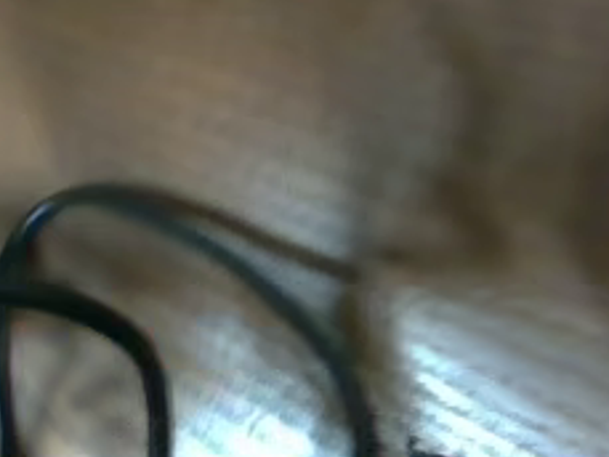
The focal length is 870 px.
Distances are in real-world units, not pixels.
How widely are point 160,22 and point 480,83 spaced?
5.7 cm

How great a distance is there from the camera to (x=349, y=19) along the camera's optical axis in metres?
0.144

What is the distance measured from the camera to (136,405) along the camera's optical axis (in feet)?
0.537

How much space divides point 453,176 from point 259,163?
0.106ft

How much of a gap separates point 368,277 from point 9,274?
0.074 meters

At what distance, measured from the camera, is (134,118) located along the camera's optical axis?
0.527 ft

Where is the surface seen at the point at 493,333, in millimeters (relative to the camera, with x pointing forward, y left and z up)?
(139, -27, -16)

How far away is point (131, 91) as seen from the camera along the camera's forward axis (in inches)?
6.32

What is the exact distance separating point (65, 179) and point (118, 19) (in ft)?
0.108

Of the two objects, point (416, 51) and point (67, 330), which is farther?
point (67, 330)

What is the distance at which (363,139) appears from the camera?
5.70 inches

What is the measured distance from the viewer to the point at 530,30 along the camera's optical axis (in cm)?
13.5

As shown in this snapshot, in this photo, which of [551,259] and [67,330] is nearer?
[551,259]

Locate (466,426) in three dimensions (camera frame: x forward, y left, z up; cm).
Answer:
(14.1, -2.4, -3.1)

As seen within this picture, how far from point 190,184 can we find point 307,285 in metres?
0.028

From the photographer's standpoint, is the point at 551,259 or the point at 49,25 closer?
the point at 551,259

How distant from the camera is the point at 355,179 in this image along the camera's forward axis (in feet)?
0.477

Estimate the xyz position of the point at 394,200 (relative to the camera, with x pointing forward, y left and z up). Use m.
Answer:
(0.143, -0.013, 0.004)

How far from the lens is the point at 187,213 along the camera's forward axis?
157 millimetres

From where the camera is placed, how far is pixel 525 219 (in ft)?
0.448
